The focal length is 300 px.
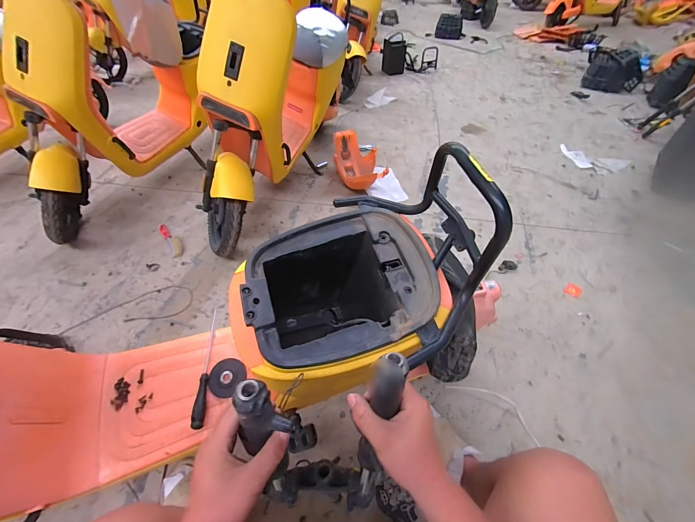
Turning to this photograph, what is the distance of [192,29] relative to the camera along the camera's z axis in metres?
1.717

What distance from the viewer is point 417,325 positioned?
0.451m

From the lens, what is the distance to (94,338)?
106.9cm

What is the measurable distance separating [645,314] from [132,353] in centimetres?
184.4

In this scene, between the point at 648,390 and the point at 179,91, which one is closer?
the point at 648,390

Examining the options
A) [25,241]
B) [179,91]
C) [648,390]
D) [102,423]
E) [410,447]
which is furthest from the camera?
[179,91]

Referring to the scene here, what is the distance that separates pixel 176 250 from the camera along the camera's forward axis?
1381 millimetres

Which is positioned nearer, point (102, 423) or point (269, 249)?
point (269, 249)

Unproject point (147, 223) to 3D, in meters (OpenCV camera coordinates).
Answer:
(-0.974, -0.181, 1.487)

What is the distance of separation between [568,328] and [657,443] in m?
0.398

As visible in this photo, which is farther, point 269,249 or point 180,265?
point 180,265

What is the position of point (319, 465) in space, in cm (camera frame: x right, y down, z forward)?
(-4.9, 36.2, 54.0)

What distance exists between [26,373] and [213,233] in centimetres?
85.1

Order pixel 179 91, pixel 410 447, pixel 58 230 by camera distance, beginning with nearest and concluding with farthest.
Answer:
pixel 410 447, pixel 58 230, pixel 179 91

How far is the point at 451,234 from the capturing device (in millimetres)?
508

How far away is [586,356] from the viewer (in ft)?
3.613

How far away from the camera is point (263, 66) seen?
1012 mm

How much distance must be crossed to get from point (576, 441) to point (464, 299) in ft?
2.735

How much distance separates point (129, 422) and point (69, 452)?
9.9 centimetres

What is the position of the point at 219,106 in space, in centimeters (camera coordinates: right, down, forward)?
(-45.2, -54.6, 107.6)

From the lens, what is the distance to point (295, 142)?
1671 mm

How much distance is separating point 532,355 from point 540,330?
133mm

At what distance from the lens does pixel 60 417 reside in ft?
1.971
